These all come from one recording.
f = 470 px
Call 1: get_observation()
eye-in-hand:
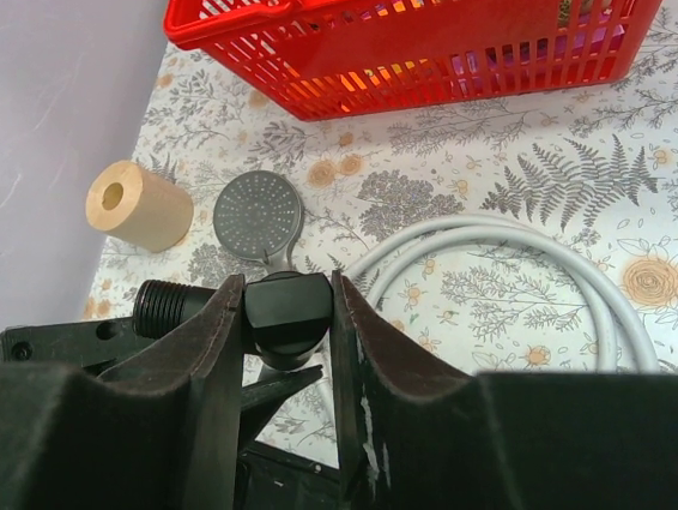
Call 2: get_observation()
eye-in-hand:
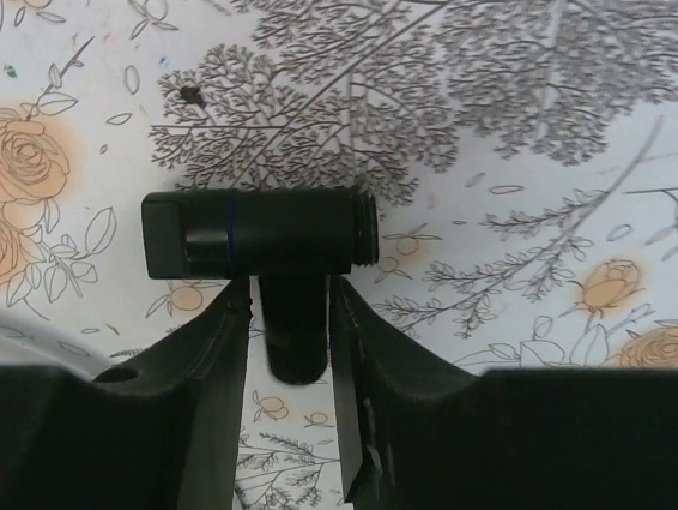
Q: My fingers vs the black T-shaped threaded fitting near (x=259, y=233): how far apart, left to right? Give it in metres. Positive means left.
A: +0.008
